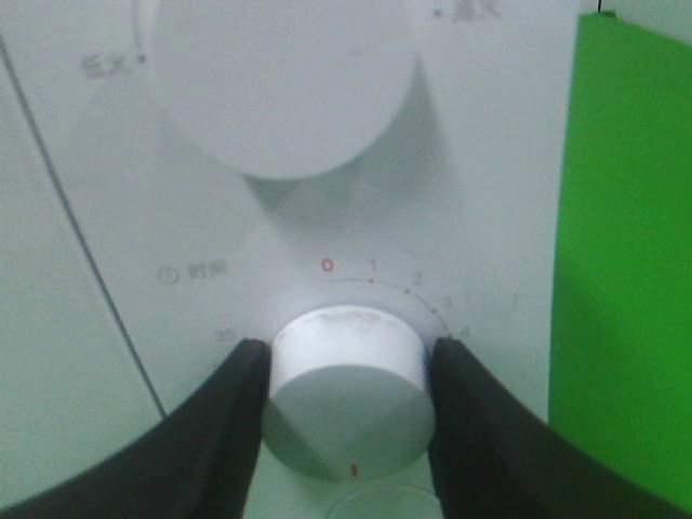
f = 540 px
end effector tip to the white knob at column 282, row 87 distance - 2.7in
